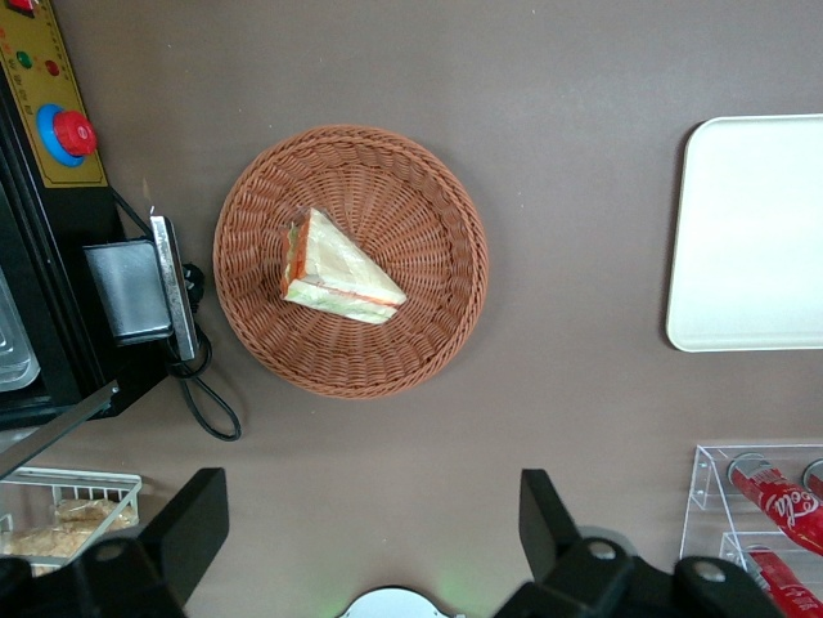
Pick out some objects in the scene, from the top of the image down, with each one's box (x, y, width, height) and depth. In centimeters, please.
black machine: [0, 0, 167, 430]; 47.1 cm
white tray: [667, 115, 156, 236]; 57.6 cm
wicker basket: [213, 125, 274, 274]; 54.7 cm
sandwich: [282, 209, 124, 115]; 46.8 cm
clear plastic bin: [0, 269, 40, 122]; 50.2 cm
clear plastic bin: [680, 444, 143, 153]; 67.1 cm
red soda can: [728, 453, 95, 102]; 52.9 cm
white wire basket: [0, 467, 141, 107]; 67.3 cm
packaged bread: [0, 500, 138, 57]; 62.6 cm
red soda can: [745, 546, 78, 72]; 63.8 cm

